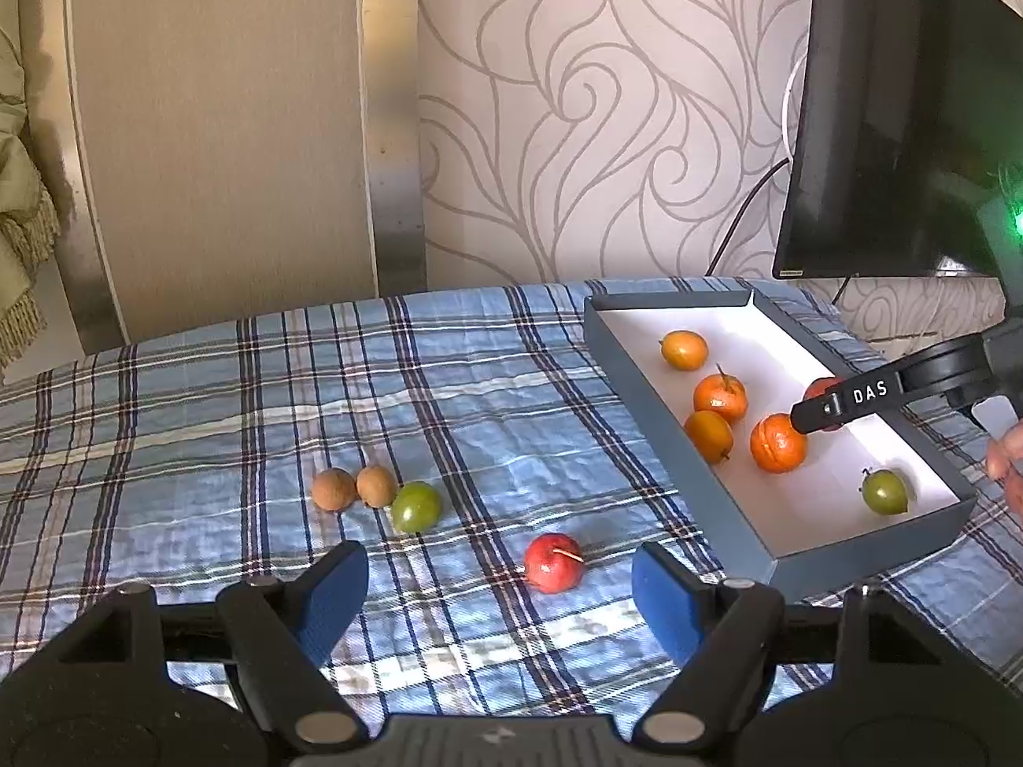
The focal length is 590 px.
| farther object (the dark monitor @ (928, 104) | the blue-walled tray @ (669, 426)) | The dark monitor |
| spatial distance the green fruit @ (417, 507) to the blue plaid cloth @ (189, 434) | 7.7 inches |
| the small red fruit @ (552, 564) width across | 1.2 inches |
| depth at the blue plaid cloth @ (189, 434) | 15.0 inches |
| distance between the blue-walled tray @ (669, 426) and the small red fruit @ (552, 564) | 4.8 inches |
